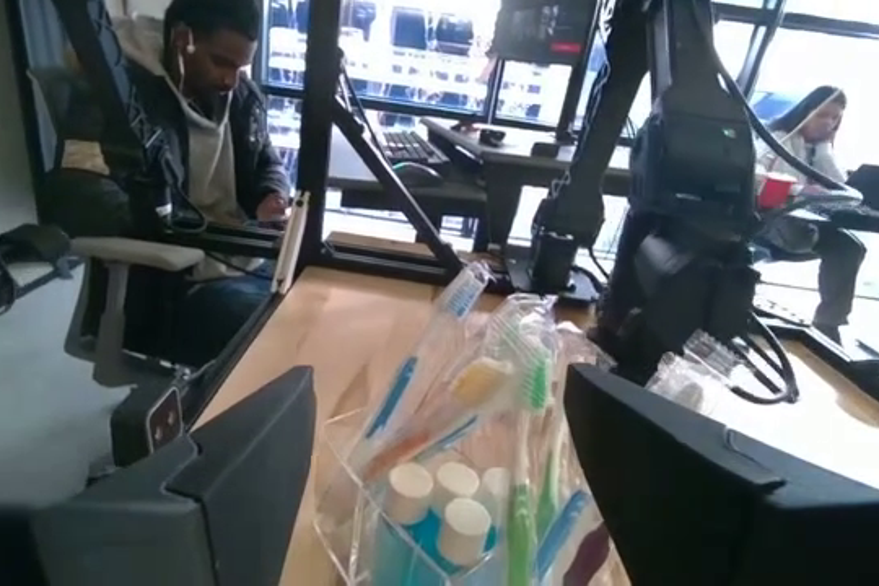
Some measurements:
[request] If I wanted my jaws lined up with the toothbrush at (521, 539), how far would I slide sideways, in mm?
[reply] right by 43 millimetres
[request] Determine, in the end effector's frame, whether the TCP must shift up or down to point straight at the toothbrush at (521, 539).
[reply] down
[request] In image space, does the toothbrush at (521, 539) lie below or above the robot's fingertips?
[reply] below
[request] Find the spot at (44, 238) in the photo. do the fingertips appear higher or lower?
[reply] lower
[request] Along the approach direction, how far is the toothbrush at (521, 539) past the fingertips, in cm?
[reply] about 8.2 centimetres
